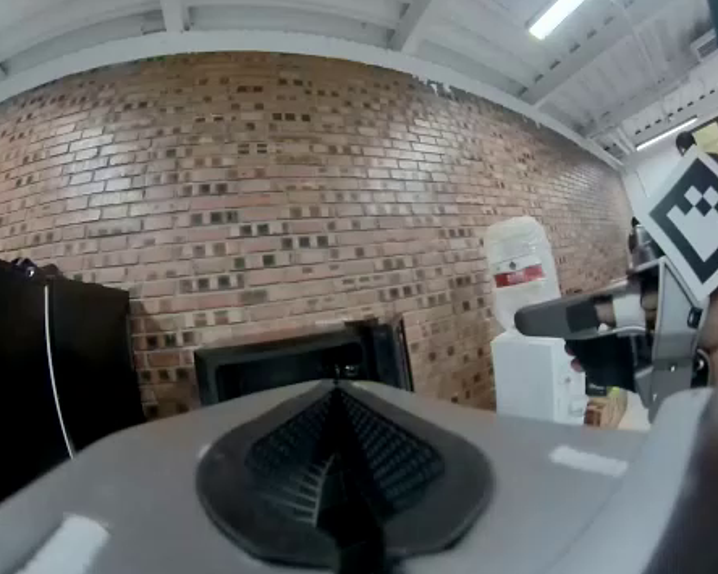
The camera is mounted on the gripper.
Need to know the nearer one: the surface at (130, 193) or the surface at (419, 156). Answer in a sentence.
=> The closer one is the surface at (130, 193).
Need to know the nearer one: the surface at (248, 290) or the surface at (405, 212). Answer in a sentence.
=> The closer one is the surface at (248, 290).
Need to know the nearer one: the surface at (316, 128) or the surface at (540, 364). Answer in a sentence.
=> The closer one is the surface at (540, 364).
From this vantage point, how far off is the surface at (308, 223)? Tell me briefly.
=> Roughly 86.6 centimeters.
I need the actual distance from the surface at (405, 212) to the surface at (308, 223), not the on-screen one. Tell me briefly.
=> Estimated: 43.2 centimeters.
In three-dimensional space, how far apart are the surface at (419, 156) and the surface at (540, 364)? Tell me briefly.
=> Close to 102.6 centimeters.
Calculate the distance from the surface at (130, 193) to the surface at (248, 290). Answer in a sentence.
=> I'd say 59.0 centimeters.
